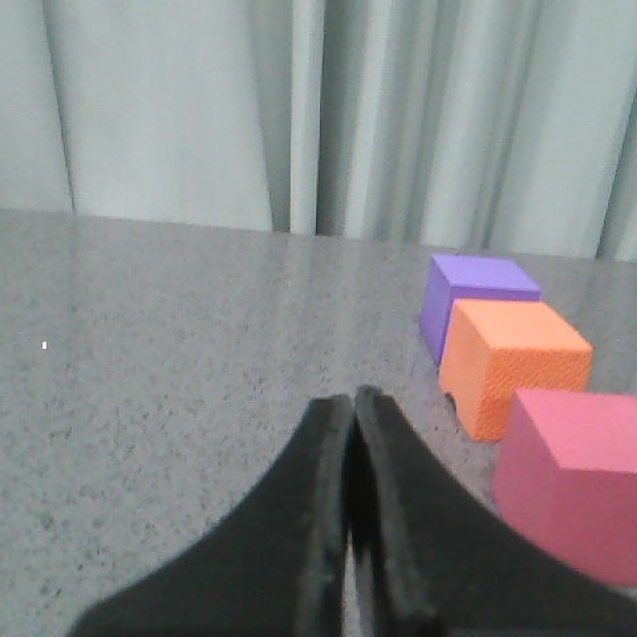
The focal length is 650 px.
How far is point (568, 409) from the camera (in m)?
0.288
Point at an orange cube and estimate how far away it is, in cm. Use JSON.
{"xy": [506, 345], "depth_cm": 34.2}
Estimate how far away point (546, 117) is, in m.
0.664
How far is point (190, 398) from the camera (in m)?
0.370
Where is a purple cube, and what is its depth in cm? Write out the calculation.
Location: (457, 275)
Edges: (420, 320), (510, 261)
Size in pixels = sqrt((510 - 420)^2 + (320 - 261)^2) = 108 px
True size ≈ 7.8 cm
Depth = focal length * true size / size in pixels = 650 * 7.8 / 108 = 46.9 cm
